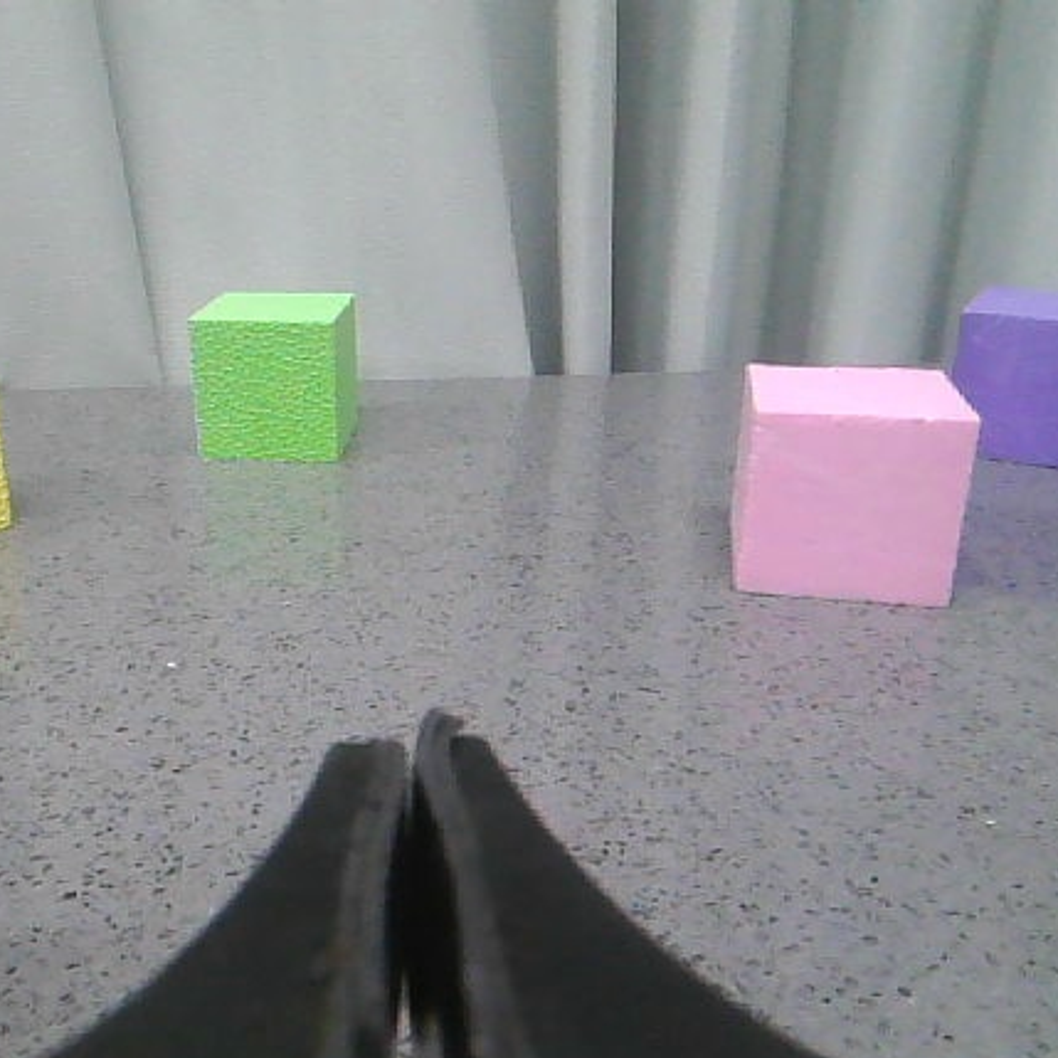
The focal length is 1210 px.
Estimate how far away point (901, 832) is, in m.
0.265
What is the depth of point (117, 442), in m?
0.539
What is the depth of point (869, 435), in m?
0.356
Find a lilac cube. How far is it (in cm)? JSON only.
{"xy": [1041, 356], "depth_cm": 47.9}
